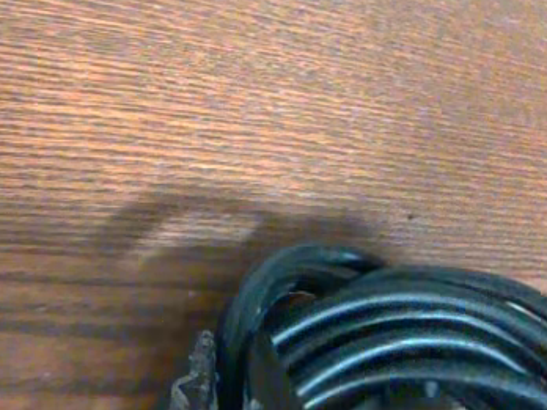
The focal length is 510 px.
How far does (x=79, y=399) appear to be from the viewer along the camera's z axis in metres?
0.106

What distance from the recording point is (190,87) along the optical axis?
0.423 ft

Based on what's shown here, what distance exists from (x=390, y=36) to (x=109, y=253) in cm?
11.2

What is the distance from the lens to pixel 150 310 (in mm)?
115

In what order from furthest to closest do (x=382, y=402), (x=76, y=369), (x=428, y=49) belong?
(x=428, y=49) → (x=382, y=402) → (x=76, y=369)

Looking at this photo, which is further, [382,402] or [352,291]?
[382,402]

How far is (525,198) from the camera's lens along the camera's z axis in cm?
18.1

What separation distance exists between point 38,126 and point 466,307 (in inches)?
4.19

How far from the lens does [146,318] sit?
0.115 m

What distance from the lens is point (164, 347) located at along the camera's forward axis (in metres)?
0.115

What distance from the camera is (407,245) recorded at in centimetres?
15.3

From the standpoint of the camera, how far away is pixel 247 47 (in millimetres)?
139

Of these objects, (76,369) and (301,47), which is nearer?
(76,369)

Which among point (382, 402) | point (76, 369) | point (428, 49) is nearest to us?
point (76, 369)

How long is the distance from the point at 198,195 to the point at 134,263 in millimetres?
23

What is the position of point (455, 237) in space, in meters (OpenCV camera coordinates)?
(0.056, 0.010, 0.163)

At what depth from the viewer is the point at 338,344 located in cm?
11.6

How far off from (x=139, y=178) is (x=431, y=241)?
0.090 meters

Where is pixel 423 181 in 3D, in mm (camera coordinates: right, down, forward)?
(46, -7, 161)

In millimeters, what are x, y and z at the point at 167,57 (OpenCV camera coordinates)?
(-27, -38, 128)

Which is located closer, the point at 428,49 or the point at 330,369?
the point at 330,369

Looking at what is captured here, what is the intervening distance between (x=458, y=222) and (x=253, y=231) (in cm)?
7.1
